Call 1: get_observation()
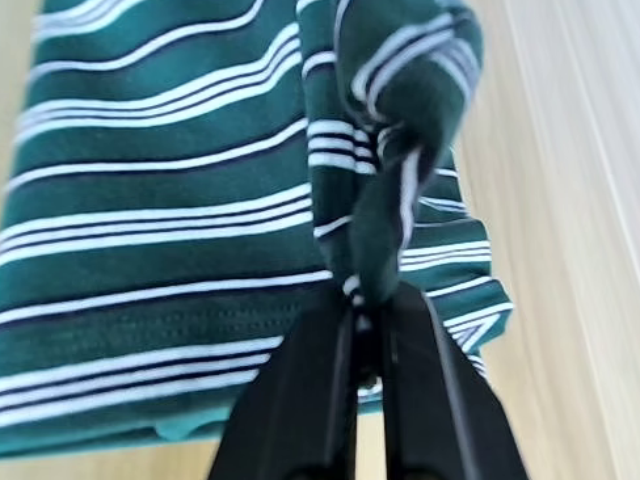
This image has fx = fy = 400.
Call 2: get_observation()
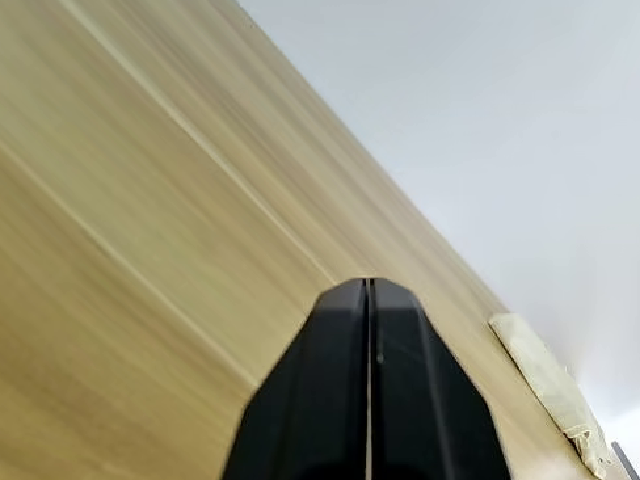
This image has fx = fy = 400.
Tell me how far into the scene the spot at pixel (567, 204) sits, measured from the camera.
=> around 24.1 inches
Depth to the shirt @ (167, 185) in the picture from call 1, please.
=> around 5.2 inches
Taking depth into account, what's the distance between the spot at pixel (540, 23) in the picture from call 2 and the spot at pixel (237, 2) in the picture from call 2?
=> around 15.5 inches
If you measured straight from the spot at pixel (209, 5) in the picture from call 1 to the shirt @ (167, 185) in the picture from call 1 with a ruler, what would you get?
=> around 2.9 inches
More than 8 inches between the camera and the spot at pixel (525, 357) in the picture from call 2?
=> yes
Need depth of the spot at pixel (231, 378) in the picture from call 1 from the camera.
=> around 4.1 inches
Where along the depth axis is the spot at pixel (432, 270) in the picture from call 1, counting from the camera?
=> around 5.3 inches
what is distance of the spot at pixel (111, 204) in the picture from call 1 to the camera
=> around 4.9 inches
